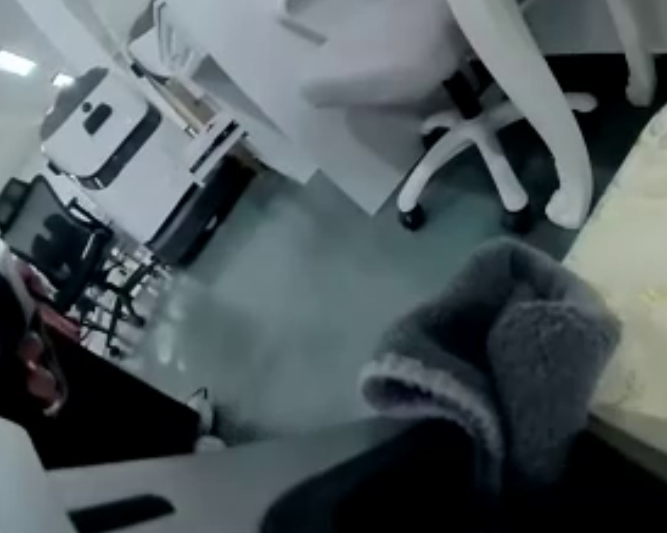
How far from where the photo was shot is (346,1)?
0.807 meters

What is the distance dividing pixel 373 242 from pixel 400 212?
182 millimetres

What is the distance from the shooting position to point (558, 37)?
2.238ft

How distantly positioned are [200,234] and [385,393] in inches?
88.33

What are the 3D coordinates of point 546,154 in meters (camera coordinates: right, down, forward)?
(0.455, -0.253, 0.697)

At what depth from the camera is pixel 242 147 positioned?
1987 millimetres

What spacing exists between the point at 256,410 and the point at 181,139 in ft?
5.017

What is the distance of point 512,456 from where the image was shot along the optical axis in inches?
3.21

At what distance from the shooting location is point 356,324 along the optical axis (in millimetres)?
947

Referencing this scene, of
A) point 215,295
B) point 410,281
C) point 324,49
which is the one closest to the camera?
point 324,49

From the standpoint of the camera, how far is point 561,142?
1.466 ft

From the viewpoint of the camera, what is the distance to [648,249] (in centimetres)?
9.7

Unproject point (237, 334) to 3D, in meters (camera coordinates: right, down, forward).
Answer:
(-0.343, 0.237, 1.410)

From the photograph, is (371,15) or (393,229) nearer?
(371,15)

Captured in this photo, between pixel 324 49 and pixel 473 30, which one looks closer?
pixel 473 30

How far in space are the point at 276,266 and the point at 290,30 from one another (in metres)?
0.817

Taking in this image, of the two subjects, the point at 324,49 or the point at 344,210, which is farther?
the point at 344,210

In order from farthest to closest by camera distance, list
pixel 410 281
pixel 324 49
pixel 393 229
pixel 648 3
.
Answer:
pixel 393 229, pixel 410 281, pixel 324 49, pixel 648 3

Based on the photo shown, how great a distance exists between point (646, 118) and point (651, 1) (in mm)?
259

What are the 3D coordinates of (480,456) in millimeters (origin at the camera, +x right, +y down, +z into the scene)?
(33, 50, 86)

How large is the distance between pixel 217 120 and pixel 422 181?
109.1 cm

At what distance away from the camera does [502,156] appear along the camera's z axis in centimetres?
66.6

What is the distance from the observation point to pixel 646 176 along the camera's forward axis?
0.364ft
